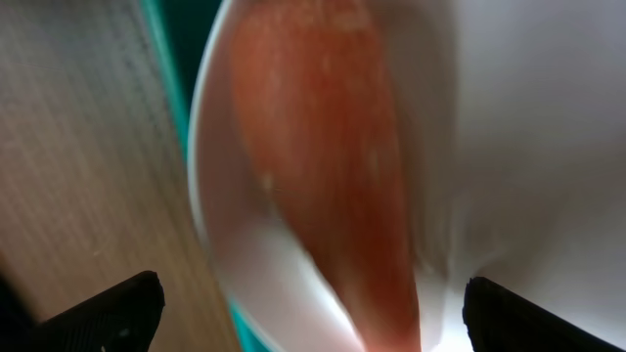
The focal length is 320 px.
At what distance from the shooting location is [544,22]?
6.1 centimetres

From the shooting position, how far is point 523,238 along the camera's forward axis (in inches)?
3.52

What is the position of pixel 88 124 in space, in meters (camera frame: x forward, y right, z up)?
(0.105, -0.075, 0.017)

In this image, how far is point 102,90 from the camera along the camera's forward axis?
0.318ft

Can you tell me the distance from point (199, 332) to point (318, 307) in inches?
3.40

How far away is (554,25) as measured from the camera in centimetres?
6.1

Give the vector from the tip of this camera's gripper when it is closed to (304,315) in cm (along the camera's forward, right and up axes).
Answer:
(1.7, -0.2, -1.5)

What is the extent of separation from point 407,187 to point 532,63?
0.04 metres

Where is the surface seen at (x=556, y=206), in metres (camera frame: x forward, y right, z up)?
(0.083, 0.063, -0.008)

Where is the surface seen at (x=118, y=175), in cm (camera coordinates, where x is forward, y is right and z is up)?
(11.5, -7.1, 0.1)

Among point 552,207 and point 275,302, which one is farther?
point 275,302

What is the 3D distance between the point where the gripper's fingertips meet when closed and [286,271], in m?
0.01

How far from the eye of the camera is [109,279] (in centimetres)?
15.3

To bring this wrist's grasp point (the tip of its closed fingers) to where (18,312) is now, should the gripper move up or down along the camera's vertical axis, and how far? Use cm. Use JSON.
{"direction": "down", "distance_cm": 4.6}

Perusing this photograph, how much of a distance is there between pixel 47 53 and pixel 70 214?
0.07 metres

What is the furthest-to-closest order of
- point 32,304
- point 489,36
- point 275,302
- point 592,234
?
point 32,304 → point 275,302 → point 592,234 → point 489,36

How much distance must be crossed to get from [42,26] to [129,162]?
0.148ft

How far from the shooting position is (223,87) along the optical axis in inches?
2.43

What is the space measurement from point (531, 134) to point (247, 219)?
7.4 centimetres

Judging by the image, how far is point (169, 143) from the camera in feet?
0.34

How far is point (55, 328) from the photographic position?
6.0 centimetres

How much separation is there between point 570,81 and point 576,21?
1.2 centimetres

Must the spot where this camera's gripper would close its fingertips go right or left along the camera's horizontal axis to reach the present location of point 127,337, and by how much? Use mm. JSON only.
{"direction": "left", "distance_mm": 47}

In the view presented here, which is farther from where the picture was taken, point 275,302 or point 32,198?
point 32,198

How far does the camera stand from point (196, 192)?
0.07m

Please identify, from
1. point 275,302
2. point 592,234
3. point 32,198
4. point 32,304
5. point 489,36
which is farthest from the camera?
point 32,304

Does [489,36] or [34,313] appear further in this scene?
[34,313]
